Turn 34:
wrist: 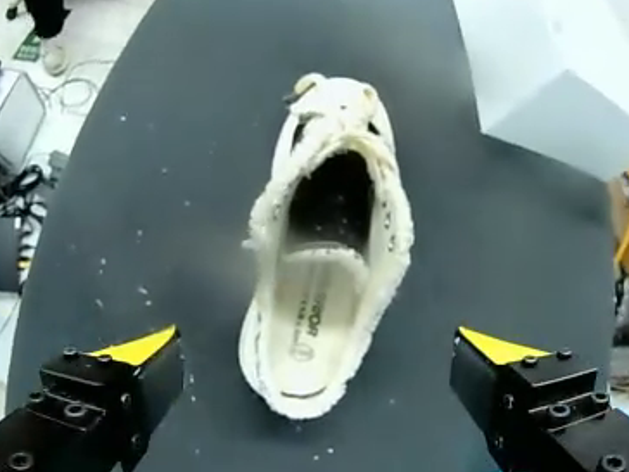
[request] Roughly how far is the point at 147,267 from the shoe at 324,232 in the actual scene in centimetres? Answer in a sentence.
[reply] The shoe at 324,232 lies at a distance from the point at 147,267 of about 13.6 centimeters.
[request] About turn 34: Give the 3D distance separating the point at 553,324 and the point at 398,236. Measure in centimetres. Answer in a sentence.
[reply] The point at 553,324 and the point at 398,236 sit about 28.9 centimeters from each other.
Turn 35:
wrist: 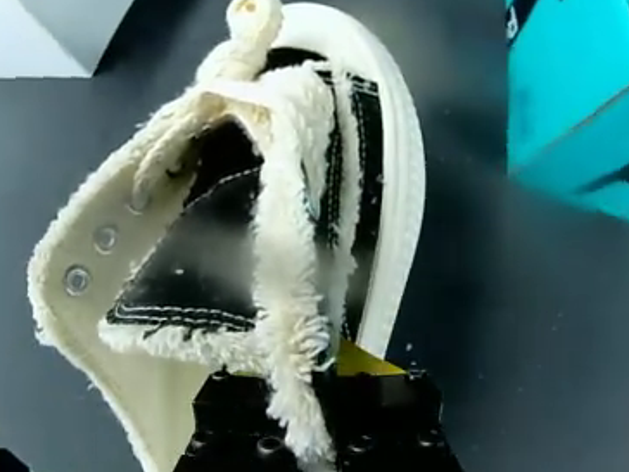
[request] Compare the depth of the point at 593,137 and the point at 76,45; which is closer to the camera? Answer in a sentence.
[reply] Of the point at 593,137 and the point at 76,45, the one in front from the camera's view is the point at 593,137.
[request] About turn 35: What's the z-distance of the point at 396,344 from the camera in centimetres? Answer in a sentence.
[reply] From the lens, the point at 396,344 is about 23.6 centimeters away.
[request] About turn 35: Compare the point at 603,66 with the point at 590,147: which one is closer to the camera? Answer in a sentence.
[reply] For the point at 603,66 versus the point at 590,147, closer to the camera is the point at 603,66.
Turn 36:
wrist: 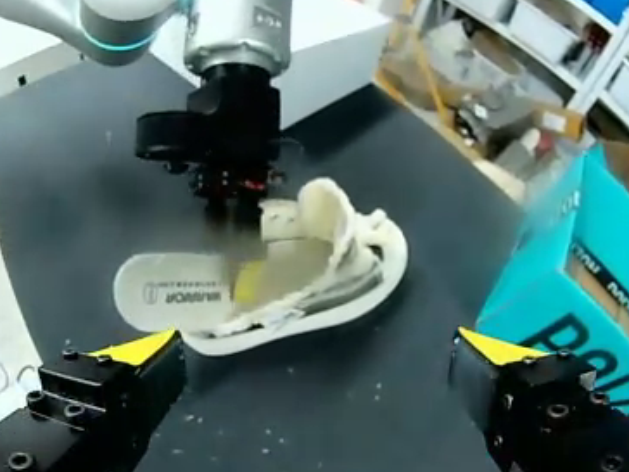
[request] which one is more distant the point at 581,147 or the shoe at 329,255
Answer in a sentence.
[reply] Seen from the camera, of the point at 581,147 and the shoe at 329,255 the further one is the point at 581,147.
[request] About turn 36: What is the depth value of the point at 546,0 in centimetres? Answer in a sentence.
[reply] Seen from the camera, the point at 546,0 lies at a depth of 151.3 centimeters.
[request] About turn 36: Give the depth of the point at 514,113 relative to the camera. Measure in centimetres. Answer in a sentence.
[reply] Along the camera's viewing axis, the point at 514,113 is 157.3 centimeters out.
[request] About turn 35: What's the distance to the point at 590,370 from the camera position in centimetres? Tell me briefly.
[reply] The point at 590,370 sits 22.2 centimeters from the camera.
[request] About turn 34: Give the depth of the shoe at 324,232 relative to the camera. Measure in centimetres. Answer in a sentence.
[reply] Measured from the camera, the shoe at 324,232 is 22.7 centimeters away.
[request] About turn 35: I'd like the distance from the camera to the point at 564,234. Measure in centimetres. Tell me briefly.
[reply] The point at 564,234 is at a depth of 24.1 centimeters.
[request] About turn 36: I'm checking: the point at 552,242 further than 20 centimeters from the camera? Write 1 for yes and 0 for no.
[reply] 1
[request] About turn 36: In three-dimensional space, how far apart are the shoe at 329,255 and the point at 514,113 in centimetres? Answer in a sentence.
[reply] distance from the shoe at 329,255 to the point at 514,113 is roughly 169.6 centimeters
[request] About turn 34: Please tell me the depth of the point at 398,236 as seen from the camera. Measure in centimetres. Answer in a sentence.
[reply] The distance from the camera to the point at 398,236 is 21.1 centimeters.
